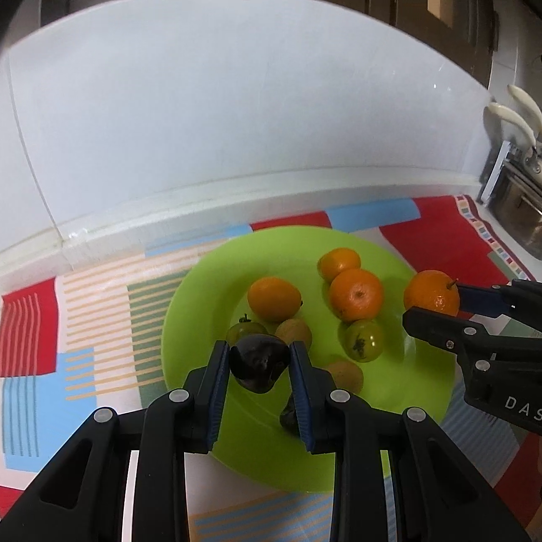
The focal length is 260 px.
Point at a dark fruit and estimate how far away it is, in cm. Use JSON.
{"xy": [258, 358], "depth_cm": 10.6}
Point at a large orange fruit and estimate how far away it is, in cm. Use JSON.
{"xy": [274, 299], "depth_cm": 17.1}
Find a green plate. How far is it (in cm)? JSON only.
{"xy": [413, 373], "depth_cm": 15.2}
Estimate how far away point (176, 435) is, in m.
0.063
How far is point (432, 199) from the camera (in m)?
0.316
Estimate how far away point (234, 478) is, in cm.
11.8
